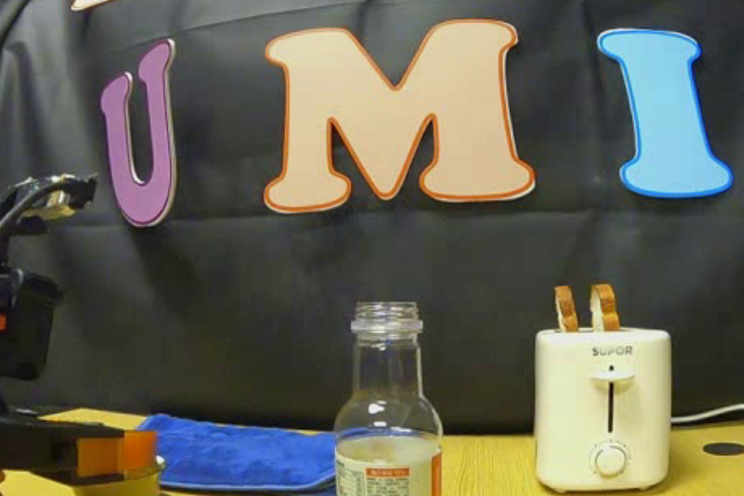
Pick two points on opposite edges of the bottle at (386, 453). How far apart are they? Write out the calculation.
Actual size ≈ 5.8 cm
Edges: (335, 453), (439, 453)
Size in pixels = 439 - 335 = 104 px
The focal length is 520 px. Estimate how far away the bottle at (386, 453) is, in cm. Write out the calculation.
Distance = focal length × actual size / size in pixels = 520 × 5.8 / 104 = 29.0 cm
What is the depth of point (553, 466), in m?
0.461
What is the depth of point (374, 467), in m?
0.268
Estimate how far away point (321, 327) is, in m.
0.710
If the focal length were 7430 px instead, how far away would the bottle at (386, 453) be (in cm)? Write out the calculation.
Distance = focal length × actual size / size in pixels = 7430 × 5.8 / 104 = 414.4 cm
